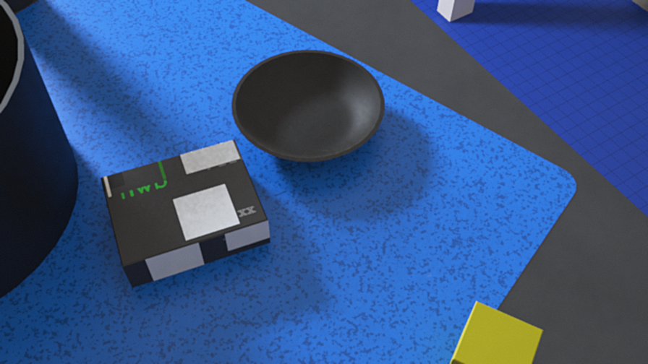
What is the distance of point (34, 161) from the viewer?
0.375m

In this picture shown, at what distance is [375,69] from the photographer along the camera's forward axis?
522 millimetres

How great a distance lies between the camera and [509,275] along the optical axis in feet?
1.352

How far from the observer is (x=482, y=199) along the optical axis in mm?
447

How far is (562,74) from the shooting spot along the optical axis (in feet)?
5.836

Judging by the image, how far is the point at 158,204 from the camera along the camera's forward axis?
407mm

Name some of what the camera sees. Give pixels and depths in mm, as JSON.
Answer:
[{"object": "box", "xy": [184, 212], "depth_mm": 404}, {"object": "bowl", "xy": [308, 105], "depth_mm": 492}]

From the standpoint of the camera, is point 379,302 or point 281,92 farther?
point 281,92

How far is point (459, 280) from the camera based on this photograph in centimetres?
41.0

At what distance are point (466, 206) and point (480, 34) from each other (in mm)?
1538

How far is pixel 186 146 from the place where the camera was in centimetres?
47.2

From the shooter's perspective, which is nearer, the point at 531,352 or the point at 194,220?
the point at 531,352

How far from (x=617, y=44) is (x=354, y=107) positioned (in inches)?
63.94

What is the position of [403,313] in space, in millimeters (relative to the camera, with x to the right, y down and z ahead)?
(48, 80, 396)

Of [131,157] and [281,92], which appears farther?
[281,92]

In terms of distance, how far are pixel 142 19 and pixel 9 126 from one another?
0.236 metres

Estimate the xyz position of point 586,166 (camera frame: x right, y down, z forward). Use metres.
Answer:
(0.187, -0.011, 0.466)

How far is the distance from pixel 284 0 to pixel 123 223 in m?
0.269
